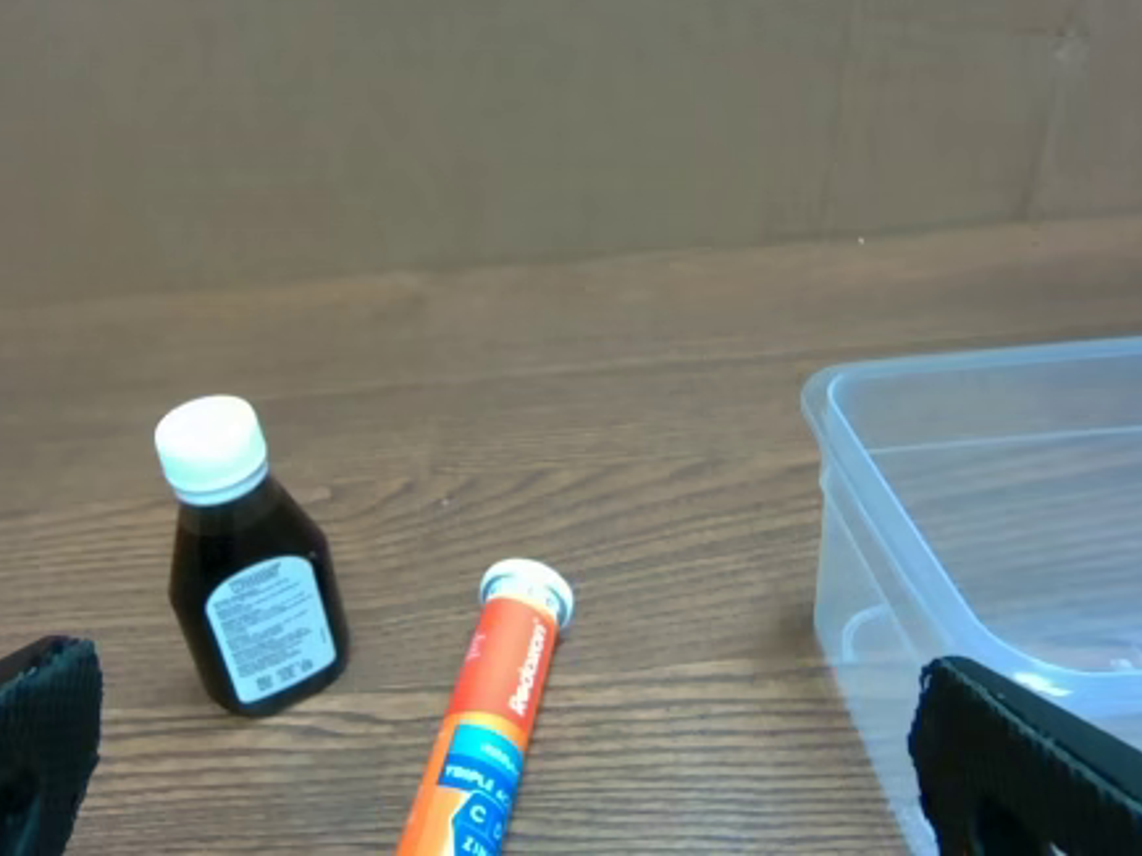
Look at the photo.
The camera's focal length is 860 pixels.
<question>A point one quarter of the way from the orange tube toward the white cap seen at (213,450) lies on which side of the orange tube, left or right?
[A] left
[B] right</question>
<answer>A</answer>
<question>Which way should the wrist shift in the image, left or right, to go from hovering above the dark bottle seen at (253,581) to hovering above the orange tube?
[A] right
[B] left</question>
<answer>A</answer>
